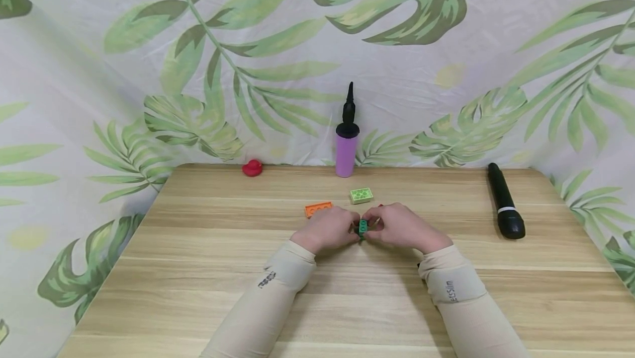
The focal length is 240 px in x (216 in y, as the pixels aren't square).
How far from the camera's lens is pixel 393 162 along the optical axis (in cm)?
65.8

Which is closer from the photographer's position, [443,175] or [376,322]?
[376,322]

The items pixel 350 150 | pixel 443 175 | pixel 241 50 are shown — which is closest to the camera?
pixel 241 50

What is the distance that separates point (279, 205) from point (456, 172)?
0.489 m

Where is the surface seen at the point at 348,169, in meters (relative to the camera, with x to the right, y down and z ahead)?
(0.079, -0.028, 0.623)

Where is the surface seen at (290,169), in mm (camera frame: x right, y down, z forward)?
(-74, -29, 675)

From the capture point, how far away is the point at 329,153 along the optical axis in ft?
2.130

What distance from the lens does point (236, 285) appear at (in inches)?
18.69

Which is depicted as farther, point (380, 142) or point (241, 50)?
point (380, 142)

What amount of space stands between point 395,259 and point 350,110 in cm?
35.0

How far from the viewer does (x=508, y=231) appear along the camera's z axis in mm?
495

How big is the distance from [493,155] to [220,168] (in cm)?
72.9

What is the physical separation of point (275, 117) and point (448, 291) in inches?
18.38

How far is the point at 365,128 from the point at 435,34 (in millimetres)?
233

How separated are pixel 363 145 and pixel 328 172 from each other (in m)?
0.130

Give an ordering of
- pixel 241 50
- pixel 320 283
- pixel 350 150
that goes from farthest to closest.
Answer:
1. pixel 350 150
2. pixel 320 283
3. pixel 241 50

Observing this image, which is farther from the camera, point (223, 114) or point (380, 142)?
point (380, 142)

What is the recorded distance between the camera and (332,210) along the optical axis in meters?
0.462

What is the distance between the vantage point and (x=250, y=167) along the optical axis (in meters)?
0.635

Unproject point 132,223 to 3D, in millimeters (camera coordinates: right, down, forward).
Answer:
(-440, 117, 601)

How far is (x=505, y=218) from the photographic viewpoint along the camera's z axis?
1.672 ft

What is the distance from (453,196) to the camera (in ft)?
1.978

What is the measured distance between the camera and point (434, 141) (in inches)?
22.08
